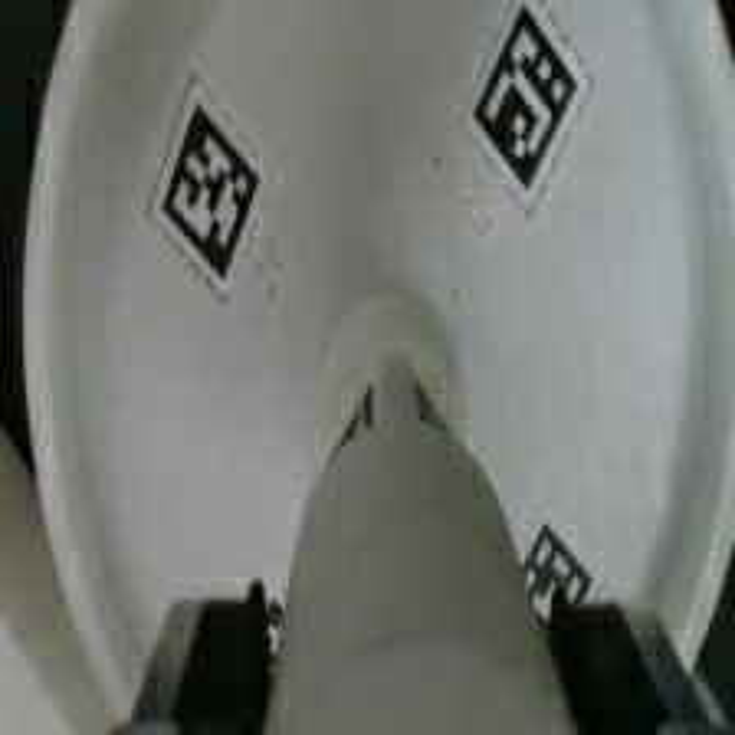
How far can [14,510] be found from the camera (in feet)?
0.519

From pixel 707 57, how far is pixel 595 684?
0.106 m

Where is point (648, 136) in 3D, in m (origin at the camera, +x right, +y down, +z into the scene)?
(0.076, -0.035, 0.144)

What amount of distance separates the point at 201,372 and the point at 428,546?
0.105m

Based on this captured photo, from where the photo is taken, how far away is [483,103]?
0.143 meters

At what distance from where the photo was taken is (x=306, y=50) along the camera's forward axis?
5.51 inches

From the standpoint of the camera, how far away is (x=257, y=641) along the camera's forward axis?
0.082m

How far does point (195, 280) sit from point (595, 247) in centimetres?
11.6

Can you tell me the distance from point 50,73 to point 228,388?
68 millimetres

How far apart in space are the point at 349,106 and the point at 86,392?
0.293 ft

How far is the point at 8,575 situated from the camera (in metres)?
0.150

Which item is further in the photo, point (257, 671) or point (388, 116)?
point (388, 116)

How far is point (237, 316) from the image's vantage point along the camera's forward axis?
153mm

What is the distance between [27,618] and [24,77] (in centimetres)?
8.7

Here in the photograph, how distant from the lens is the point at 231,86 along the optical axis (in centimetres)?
14.1

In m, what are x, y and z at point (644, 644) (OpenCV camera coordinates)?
(0.042, 0.024, 0.079)

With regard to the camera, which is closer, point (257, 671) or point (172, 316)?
point (257, 671)

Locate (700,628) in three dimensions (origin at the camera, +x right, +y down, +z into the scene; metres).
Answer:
(0.098, 0.045, 0.156)

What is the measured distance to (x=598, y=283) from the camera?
0.496 feet

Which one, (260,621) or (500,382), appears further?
(500,382)

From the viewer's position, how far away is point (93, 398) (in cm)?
15.3
